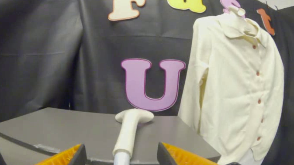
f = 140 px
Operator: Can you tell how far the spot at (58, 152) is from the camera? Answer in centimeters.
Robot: 17.5
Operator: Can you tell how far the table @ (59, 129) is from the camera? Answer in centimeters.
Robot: 27.0
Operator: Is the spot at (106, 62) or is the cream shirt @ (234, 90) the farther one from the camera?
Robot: spot at (106, 62)
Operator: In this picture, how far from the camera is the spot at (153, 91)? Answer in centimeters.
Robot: 70.7
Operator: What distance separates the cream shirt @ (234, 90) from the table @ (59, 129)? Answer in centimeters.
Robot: 46.4
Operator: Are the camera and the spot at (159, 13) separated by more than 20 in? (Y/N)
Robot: Y
